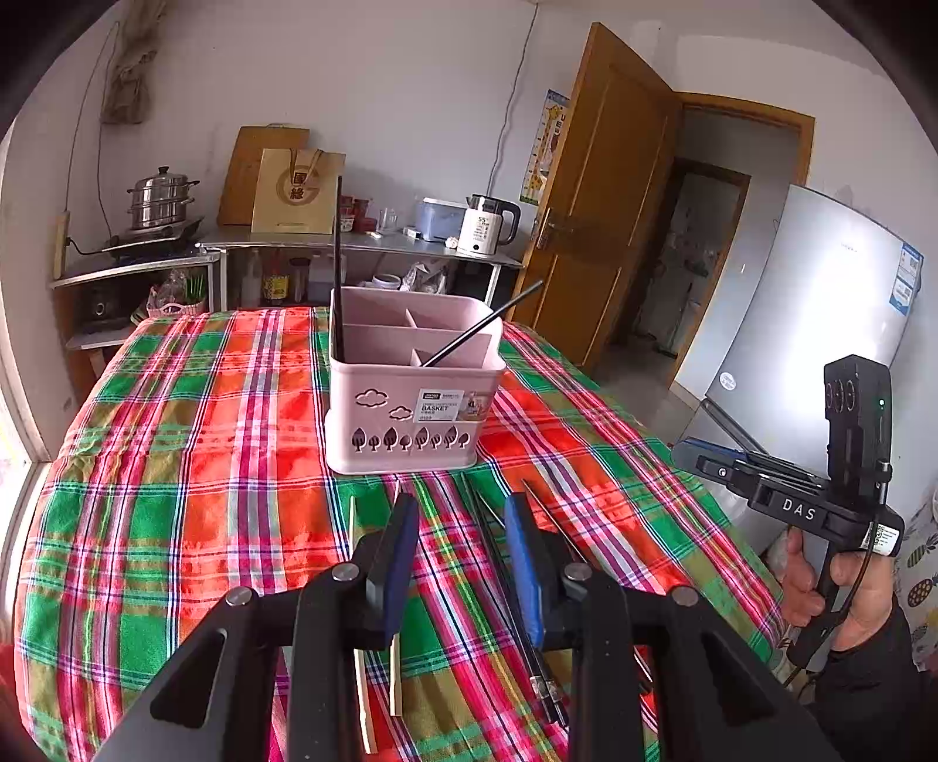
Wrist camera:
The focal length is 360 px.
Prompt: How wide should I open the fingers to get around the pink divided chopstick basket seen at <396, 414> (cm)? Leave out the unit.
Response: 14.0

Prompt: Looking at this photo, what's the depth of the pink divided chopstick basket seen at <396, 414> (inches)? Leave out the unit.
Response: 11.6

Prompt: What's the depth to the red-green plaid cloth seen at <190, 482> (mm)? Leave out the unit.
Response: 241

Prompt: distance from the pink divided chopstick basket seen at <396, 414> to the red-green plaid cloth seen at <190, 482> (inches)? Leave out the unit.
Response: 7.8

